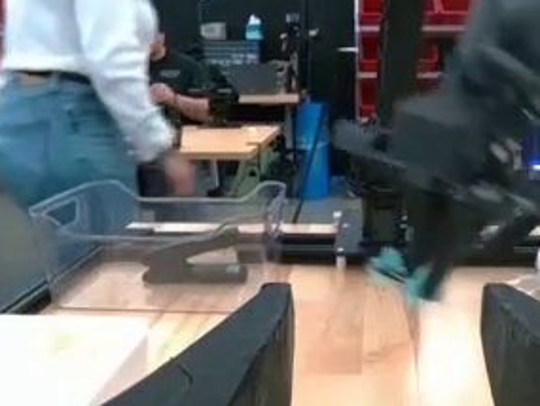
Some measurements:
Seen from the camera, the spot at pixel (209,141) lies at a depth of 94.3 inches.
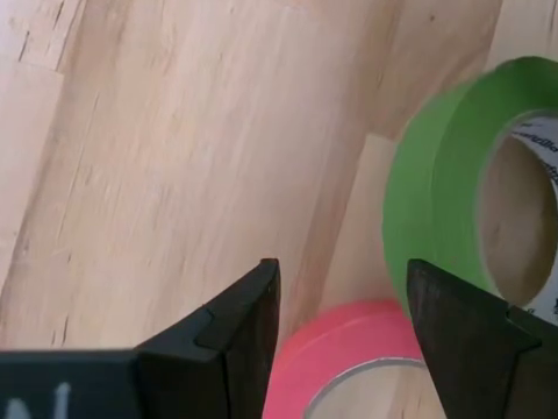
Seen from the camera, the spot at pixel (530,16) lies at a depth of 6.7 inches.
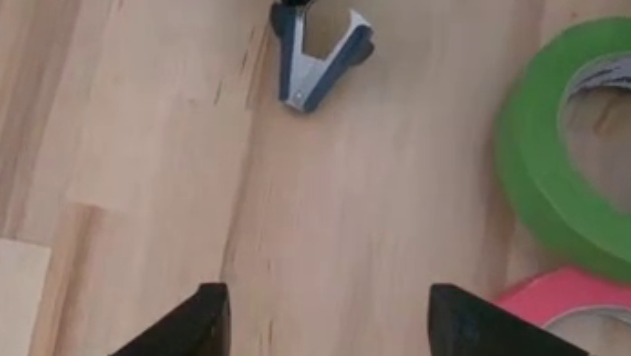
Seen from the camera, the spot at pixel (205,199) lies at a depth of 12.1 inches.
